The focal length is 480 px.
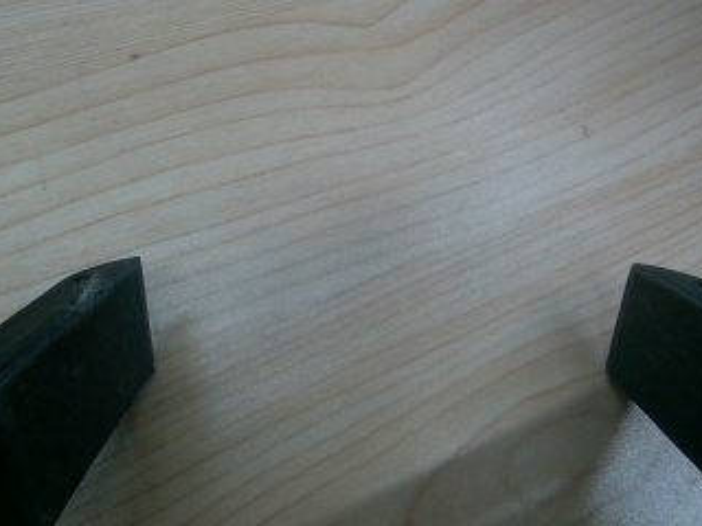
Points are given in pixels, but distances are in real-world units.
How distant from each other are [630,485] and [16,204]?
14.4 centimetres

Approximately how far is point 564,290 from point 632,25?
0.302 ft

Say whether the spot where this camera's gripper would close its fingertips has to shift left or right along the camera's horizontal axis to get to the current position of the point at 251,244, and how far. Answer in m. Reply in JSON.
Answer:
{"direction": "left", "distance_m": 0.029}

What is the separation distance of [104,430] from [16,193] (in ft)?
0.239

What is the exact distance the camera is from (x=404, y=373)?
97mm

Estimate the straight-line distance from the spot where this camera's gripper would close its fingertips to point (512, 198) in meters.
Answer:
0.040

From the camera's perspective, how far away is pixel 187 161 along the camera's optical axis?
11.7 centimetres

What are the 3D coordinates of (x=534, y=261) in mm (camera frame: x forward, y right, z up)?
(108, 41, 0)

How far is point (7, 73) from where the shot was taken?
0.127 metres

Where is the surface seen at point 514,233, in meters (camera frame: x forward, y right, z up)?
(0.111, 0.038, 0.007)

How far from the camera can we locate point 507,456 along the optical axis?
9.1cm

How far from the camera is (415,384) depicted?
0.096 meters

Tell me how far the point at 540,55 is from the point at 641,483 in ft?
0.360

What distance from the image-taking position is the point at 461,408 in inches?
3.71

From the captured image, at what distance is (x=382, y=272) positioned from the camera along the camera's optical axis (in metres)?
0.106

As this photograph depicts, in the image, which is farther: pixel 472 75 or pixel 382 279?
pixel 472 75

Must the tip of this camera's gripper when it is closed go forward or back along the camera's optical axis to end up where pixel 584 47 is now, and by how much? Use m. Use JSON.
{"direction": "forward", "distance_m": 0.024}

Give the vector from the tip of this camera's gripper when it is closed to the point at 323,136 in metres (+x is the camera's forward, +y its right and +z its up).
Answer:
(0.007, -0.013, 0.040)

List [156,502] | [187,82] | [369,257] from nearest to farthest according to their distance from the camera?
1. [156,502]
2. [369,257]
3. [187,82]

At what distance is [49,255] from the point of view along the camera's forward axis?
4.14 inches

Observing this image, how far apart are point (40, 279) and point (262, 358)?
0.053 metres

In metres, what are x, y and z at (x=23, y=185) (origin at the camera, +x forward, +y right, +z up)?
(0.113, -0.080, 0.019)

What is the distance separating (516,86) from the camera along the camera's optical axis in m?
0.130

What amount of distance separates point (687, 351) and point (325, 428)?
0.061 meters

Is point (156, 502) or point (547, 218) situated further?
point (547, 218)

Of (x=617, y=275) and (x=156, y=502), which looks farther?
(x=617, y=275)

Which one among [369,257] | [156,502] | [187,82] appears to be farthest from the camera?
[187,82]
